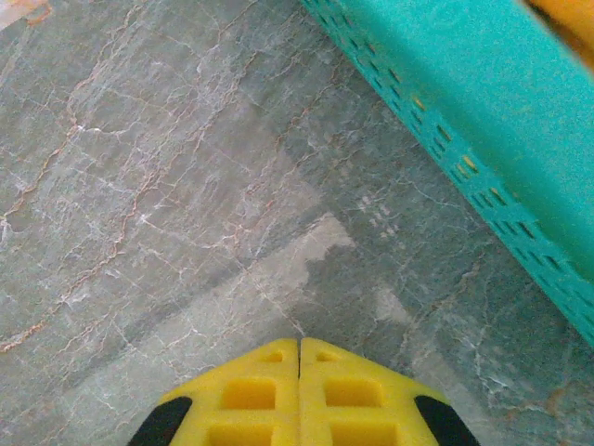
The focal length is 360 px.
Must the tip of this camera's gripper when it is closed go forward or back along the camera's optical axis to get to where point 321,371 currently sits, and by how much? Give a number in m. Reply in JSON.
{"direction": "back", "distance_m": 0.021}

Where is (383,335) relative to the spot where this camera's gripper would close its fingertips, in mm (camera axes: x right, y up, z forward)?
(31, -8, 42)

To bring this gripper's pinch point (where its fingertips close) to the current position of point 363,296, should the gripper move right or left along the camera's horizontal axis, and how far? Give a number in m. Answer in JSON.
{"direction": "right", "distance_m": 0.023}

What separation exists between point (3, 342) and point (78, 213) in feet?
0.201

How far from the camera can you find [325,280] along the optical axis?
14.0 cm

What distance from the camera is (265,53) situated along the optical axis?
15.6 centimetres

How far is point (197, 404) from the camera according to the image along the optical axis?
6.1cm

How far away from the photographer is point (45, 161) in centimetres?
16.0

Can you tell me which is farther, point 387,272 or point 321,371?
point 387,272

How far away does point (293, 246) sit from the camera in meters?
0.143

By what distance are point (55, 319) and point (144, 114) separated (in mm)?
94

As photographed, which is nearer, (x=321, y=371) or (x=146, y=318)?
(x=321, y=371)

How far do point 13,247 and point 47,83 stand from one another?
76 mm

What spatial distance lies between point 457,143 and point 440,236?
5.5 centimetres

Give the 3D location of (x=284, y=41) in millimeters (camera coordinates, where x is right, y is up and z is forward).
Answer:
(-7, 77, 155)

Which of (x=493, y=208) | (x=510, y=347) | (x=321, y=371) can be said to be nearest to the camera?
(x=321, y=371)

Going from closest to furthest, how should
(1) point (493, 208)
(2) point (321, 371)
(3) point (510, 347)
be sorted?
(2) point (321, 371)
(1) point (493, 208)
(3) point (510, 347)

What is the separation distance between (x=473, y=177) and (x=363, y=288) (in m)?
0.059

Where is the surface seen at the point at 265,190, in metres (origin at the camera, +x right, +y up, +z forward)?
(-0.014, 0.012, 0.147)

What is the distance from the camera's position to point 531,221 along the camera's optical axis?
0.269ft

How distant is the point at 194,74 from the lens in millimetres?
158

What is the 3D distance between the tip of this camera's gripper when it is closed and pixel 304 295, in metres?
0.047

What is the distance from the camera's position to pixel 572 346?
128 millimetres

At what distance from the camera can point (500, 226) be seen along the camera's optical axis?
0.114 meters

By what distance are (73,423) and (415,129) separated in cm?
17.3

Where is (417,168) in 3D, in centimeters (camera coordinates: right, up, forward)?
(4.6, 2.0, 14.2)
